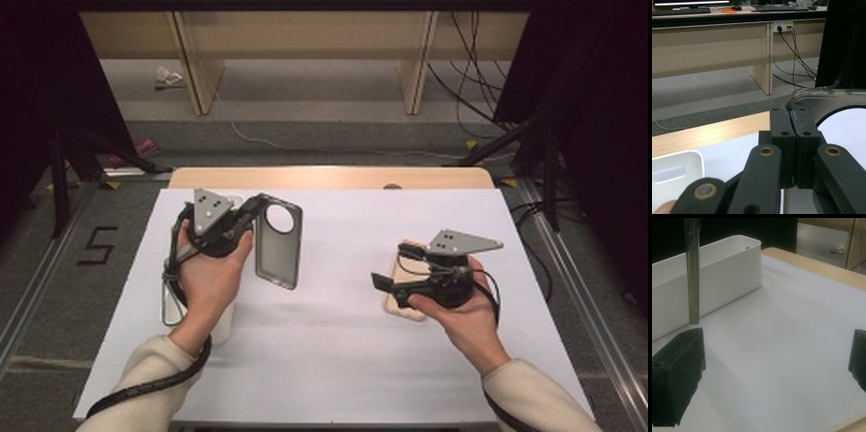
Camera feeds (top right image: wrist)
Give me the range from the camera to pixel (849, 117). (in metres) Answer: Estimated at 0.465 metres.
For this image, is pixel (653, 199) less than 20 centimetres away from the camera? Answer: no
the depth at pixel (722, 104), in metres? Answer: It's roughly 1.806 metres from the lens.
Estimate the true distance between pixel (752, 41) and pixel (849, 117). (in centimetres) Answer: Around 130.7 centimetres.
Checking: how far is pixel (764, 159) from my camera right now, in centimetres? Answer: Around 6.7 centimetres.
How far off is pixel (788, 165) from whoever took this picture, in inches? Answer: 3.2 inches from the camera.
